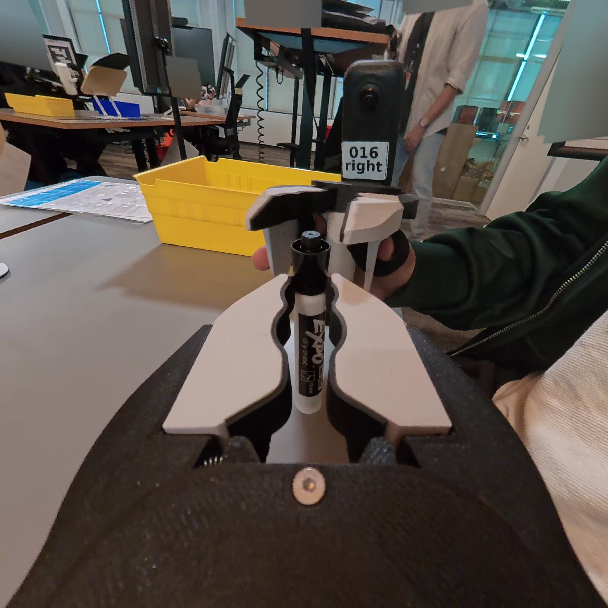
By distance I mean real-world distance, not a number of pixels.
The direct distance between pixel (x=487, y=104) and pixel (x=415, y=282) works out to 217.8 in.
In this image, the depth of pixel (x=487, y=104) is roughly 159.1 in.
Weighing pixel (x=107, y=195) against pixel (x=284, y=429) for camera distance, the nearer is pixel (x=284, y=429).
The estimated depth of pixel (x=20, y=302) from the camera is 12.1 in.
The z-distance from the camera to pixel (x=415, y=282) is 11.1 in.
